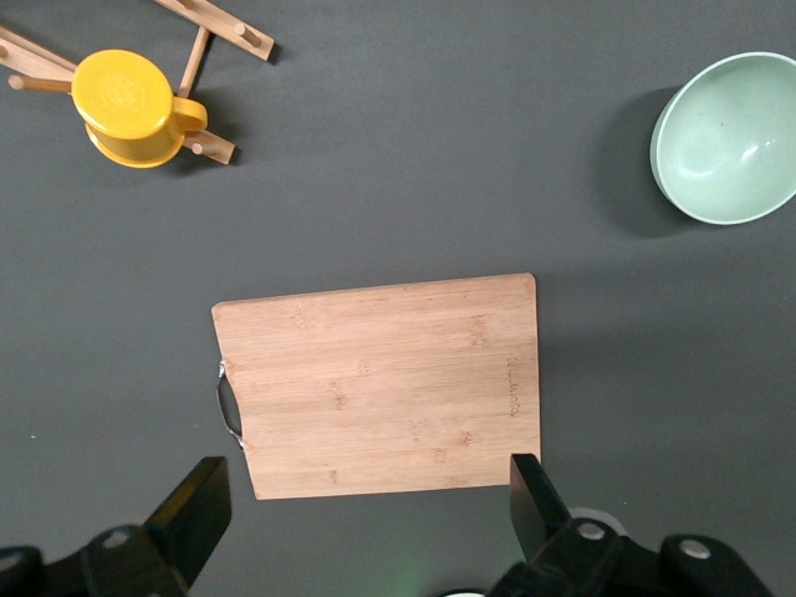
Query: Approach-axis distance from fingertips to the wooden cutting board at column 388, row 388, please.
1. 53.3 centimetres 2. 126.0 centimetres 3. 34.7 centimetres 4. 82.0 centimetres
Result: 3. 34.7 centimetres
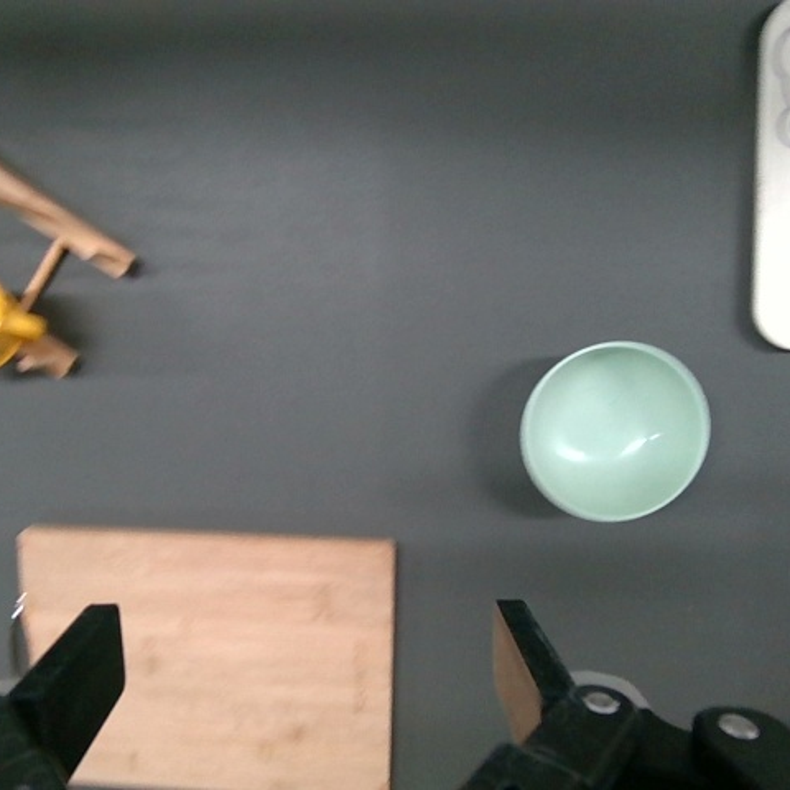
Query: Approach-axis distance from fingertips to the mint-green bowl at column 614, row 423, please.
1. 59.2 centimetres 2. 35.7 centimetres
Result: 2. 35.7 centimetres
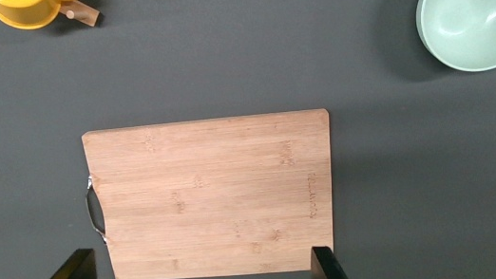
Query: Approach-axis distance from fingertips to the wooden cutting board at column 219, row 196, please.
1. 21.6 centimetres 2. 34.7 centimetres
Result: 2. 34.7 centimetres
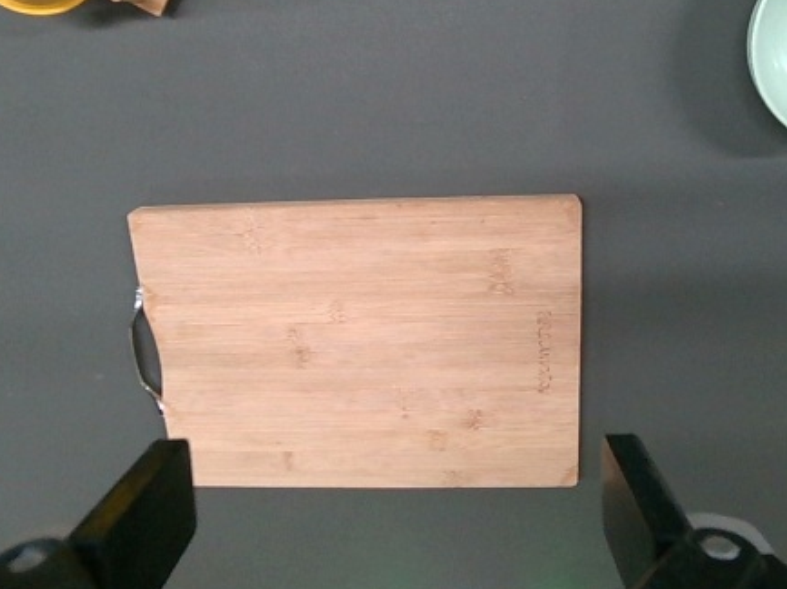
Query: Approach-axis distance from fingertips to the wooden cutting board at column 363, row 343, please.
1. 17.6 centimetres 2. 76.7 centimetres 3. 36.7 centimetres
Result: 3. 36.7 centimetres
